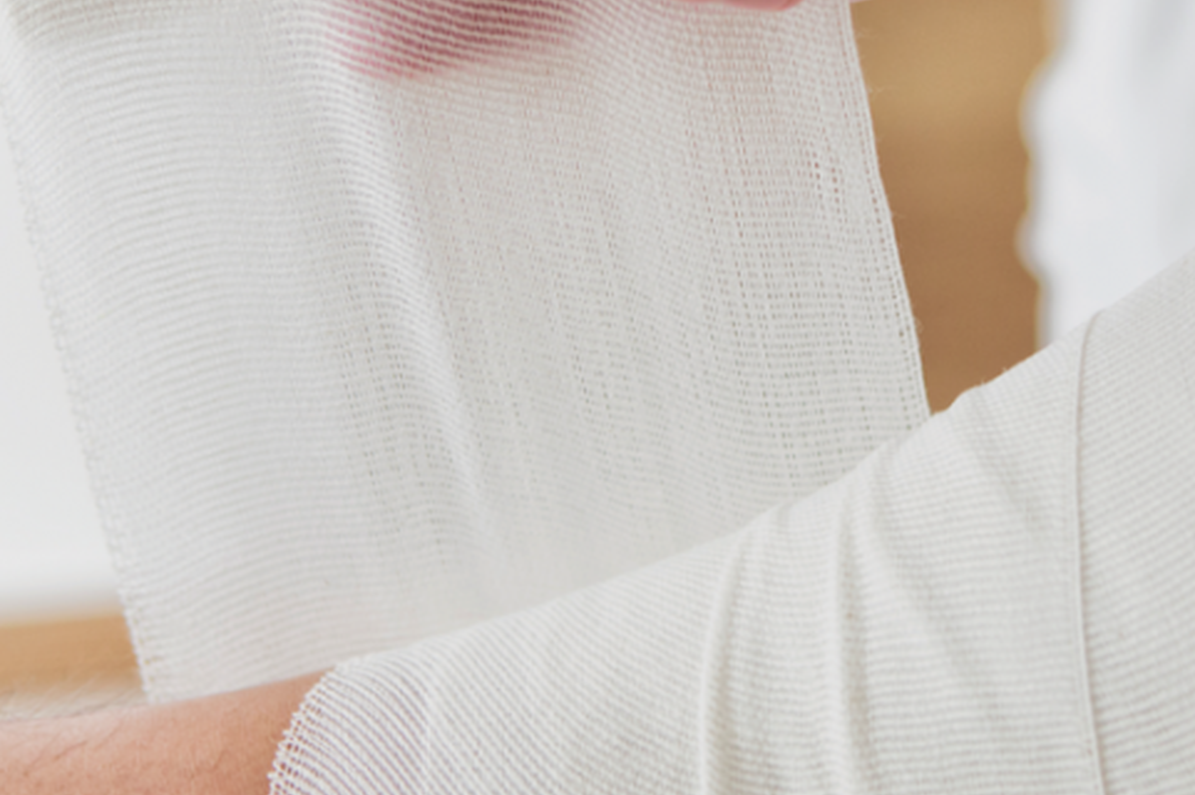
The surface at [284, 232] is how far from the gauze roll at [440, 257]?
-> 1.9 cm
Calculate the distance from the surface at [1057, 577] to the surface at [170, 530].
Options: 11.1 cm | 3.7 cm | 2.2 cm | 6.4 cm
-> 11.1 cm
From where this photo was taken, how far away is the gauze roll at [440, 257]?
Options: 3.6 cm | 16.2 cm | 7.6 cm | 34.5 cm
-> 34.5 cm
